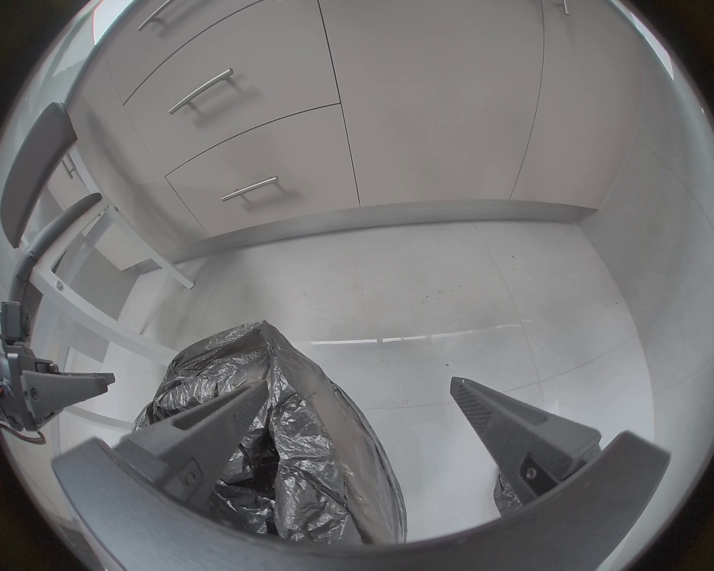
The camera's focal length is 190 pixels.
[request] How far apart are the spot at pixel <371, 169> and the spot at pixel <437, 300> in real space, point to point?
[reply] ~30.3 cm.
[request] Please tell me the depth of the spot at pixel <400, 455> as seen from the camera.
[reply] ~24.7 cm.
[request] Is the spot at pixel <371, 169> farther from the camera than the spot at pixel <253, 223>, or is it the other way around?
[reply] The spot at pixel <253, 223>.
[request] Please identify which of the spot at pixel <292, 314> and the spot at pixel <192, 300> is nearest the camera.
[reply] The spot at pixel <292, 314>.
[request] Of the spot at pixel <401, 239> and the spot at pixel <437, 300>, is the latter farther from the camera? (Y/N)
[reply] N.
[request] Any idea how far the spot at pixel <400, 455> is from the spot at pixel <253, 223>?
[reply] ~60.0 cm.
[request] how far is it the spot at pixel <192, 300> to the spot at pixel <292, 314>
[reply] ~40.2 cm.
